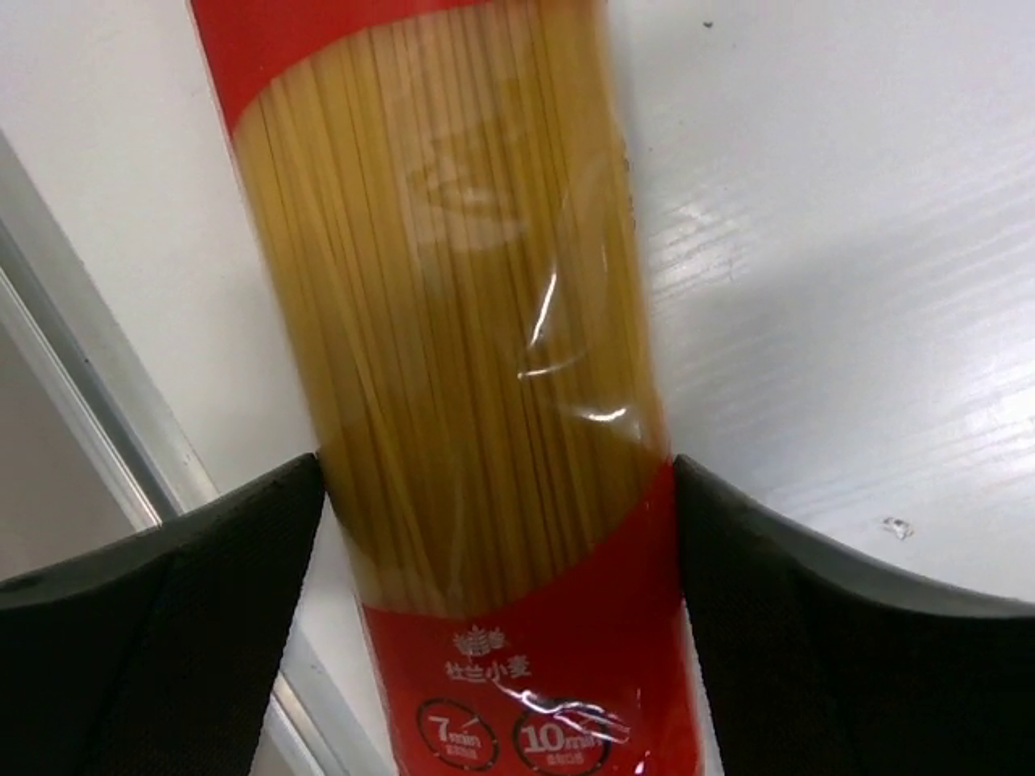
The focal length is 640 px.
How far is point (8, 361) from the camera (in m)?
0.16
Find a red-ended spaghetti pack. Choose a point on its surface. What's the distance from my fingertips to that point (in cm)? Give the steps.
Where the fingertips would meet: pixel (491, 465), depth ≈ 14.9 cm
Red-ended spaghetti pack: pixel (429, 149), depth ≈ 11.1 cm
Ahead = object depth − fingertip depth = 11.1 − 14.9 = -3.8 cm
Right of the fingertips ≈ -0.9 cm
Down from the fingertips ≈ -5.9 cm
Distance = √(ahead² + right² + down²) = √((-3.8)² + (-0.9)² + (-5.9)²) = 7.1 cm
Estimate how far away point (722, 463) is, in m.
0.15
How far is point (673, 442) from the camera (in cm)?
14.6
